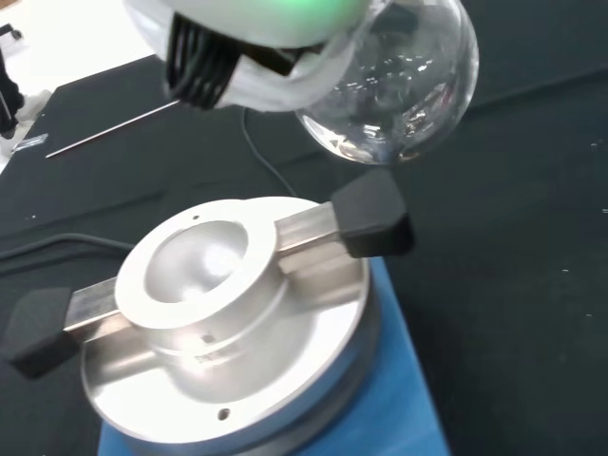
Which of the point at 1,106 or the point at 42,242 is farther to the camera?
the point at 1,106

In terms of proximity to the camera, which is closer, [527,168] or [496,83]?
[527,168]

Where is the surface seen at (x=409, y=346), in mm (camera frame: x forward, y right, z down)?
(269, 48, 54)

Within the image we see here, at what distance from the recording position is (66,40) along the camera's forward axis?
10.539 feet

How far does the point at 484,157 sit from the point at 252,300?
0.881ft

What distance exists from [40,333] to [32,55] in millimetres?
3392

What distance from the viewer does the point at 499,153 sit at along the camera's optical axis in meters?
0.438

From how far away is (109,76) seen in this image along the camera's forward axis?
0.806 meters

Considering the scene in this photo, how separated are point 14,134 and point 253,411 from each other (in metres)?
2.790

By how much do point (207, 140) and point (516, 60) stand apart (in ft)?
0.992

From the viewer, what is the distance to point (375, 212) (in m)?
0.248

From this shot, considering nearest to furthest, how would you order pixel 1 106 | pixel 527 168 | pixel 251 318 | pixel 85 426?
1. pixel 251 318
2. pixel 85 426
3. pixel 527 168
4. pixel 1 106

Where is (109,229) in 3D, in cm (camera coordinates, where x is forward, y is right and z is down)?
(52.8, -17.8, 0.0)

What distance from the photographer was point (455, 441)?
11.44 inches

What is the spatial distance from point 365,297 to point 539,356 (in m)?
0.120

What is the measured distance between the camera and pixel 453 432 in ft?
0.964

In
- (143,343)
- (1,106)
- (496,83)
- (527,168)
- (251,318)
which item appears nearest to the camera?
(251,318)

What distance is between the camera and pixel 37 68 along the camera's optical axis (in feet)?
9.948

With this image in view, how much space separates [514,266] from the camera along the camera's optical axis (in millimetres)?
358

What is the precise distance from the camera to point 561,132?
17.06 inches

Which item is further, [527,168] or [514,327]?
[527,168]

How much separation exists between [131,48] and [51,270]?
256.9cm

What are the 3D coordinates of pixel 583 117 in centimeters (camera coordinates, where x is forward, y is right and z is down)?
(43.8, 20.7, -8.4)
